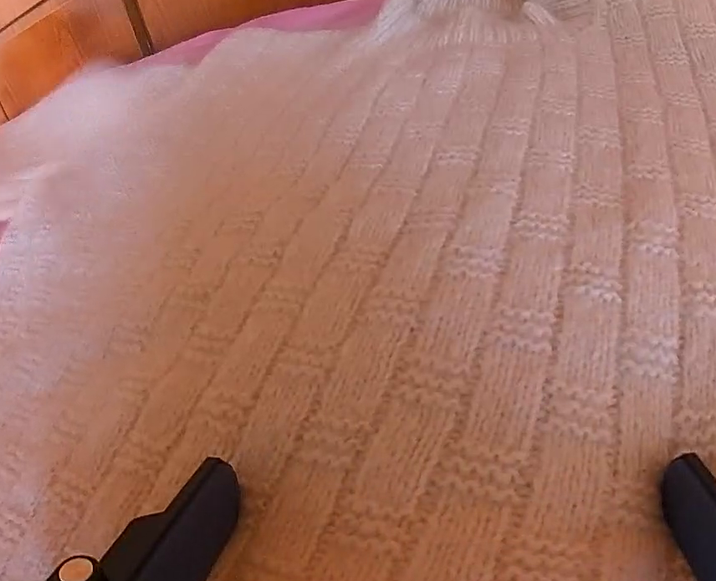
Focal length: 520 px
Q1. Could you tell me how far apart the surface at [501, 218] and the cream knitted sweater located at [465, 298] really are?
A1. Approx. 3.9 cm.

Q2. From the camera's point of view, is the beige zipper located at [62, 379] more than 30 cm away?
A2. I don't see the beige zipper anywhere in the frame.

